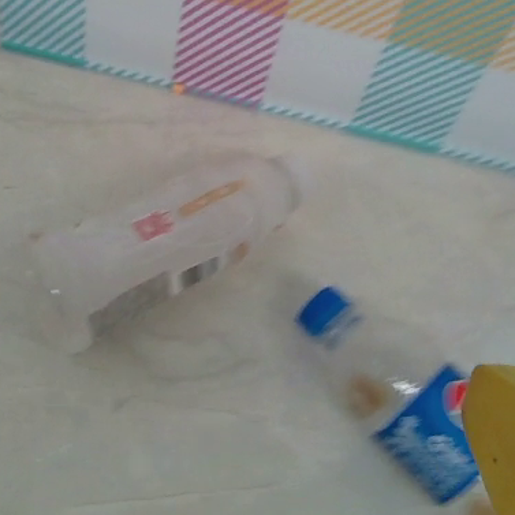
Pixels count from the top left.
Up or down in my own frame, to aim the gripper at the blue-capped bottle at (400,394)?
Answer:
down
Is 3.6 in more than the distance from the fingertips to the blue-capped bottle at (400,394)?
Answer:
no
